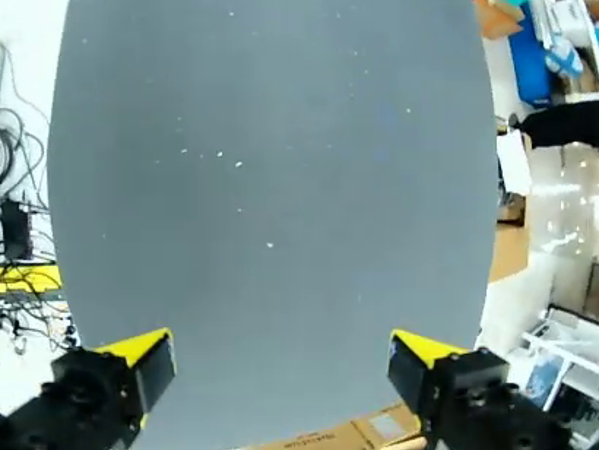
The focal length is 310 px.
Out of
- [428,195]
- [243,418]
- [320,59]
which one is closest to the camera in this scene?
[320,59]

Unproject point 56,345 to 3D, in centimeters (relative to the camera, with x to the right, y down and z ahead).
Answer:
(-97.9, 50.5, 88.6)

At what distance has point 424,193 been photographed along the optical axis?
0.422 meters

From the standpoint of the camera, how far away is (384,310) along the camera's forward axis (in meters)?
0.428

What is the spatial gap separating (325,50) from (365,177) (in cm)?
17.0

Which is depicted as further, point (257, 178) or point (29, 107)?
point (29, 107)

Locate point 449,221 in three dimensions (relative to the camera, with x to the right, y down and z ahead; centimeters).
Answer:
(24.1, -0.5, 45.2)

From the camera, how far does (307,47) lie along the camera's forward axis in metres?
0.329

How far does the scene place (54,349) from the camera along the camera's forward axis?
2.907 ft

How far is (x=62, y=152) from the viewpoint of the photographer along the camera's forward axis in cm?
24.7

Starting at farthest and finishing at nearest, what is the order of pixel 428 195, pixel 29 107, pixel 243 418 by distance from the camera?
pixel 29 107
pixel 428 195
pixel 243 418

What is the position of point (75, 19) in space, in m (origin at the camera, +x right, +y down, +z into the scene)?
(-0.254, -0.238, 0.221)

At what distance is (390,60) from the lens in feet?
1.224

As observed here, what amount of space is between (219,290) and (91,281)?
0.149 meters

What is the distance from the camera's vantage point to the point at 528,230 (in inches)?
50.66

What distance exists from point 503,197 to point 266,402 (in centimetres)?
139.7

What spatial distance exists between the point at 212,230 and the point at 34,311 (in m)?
1.134

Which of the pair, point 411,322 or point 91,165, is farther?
point 411,322

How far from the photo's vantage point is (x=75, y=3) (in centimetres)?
21.5

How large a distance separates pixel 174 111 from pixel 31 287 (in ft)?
3.533

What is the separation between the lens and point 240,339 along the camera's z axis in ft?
1.149

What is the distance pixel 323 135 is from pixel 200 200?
0.161 metres

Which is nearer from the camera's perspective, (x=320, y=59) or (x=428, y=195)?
(x=320, y=59)
